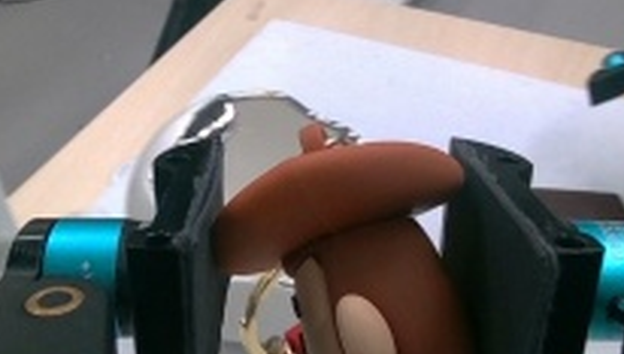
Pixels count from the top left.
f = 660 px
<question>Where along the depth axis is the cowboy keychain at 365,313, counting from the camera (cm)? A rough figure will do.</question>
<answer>9 cm</answer>
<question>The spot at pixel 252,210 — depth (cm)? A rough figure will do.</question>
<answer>10 cm</answer>
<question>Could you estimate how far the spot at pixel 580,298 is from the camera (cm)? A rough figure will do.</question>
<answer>8 cm</answer>
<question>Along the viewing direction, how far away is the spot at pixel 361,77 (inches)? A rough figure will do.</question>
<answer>23 in</answer>
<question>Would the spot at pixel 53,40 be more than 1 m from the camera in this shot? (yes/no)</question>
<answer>yes</answer>
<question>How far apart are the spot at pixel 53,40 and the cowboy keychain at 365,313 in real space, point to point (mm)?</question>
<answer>1879 mm</answer>
